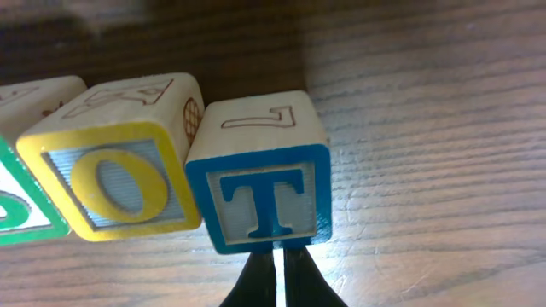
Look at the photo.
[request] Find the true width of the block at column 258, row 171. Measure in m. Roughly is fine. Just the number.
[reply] 0.03
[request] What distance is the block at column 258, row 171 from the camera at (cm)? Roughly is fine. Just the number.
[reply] 6
